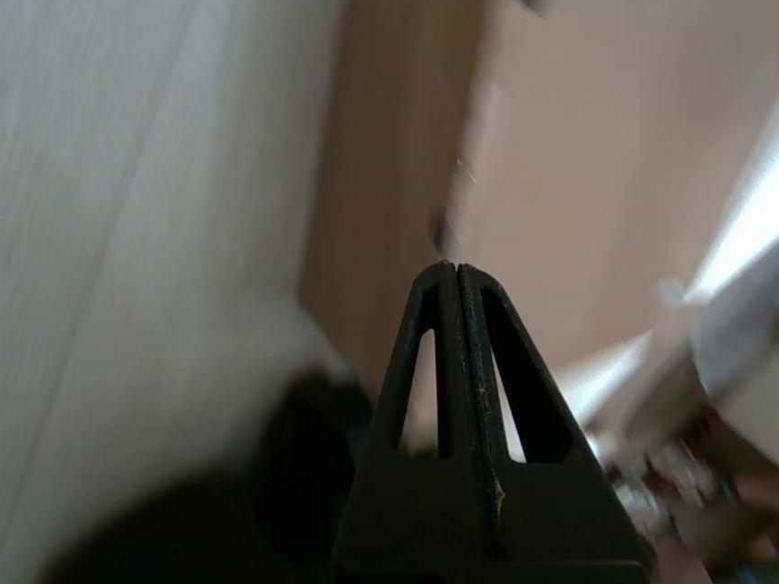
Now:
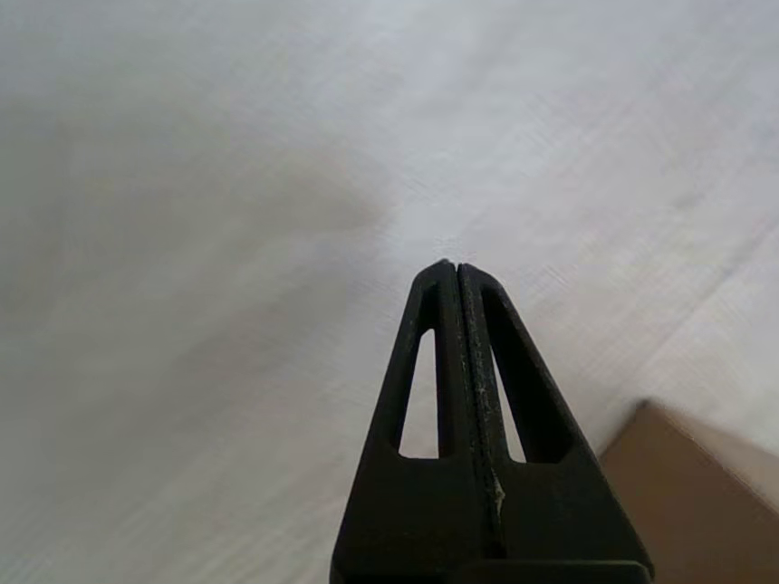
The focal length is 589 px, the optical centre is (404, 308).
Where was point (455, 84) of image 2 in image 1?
out of view
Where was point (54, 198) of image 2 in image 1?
out of view
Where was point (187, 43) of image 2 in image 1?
out of view
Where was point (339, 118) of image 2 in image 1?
out of view
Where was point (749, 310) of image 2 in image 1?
out of view
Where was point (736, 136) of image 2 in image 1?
out of view
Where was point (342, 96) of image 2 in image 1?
out of view
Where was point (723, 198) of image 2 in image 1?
out of view
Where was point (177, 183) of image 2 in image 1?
out of view
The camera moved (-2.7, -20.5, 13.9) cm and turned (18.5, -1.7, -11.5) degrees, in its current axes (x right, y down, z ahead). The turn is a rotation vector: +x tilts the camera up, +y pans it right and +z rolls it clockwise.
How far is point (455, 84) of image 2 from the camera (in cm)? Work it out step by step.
In image 1: out of view, so can't triangulate
Estimated depth ≈ 18.7 cm
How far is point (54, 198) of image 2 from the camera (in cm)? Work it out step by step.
In image 1: out of view, so can't triangulate
Estimated depth ≈ 16.6 cm
